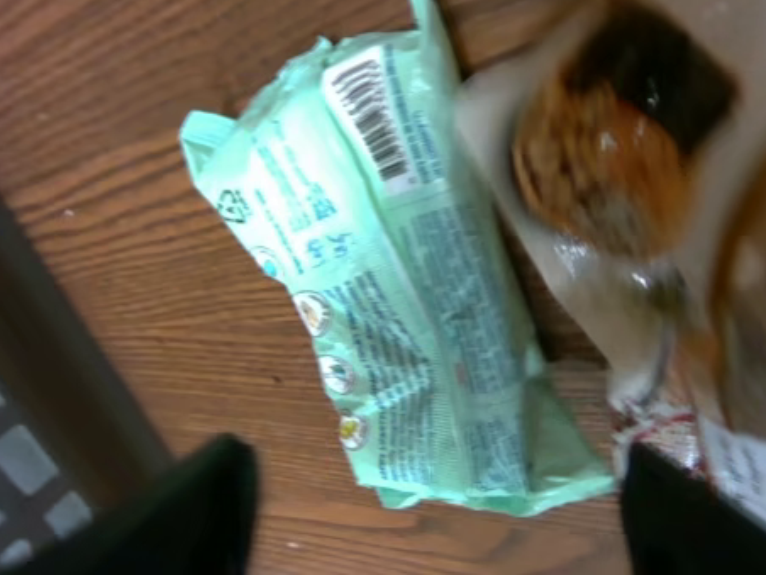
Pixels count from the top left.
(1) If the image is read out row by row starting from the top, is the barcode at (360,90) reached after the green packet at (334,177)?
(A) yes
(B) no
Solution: (B) no
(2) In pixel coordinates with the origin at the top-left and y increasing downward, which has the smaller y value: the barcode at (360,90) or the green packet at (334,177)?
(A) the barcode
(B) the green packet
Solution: (A) the barcode
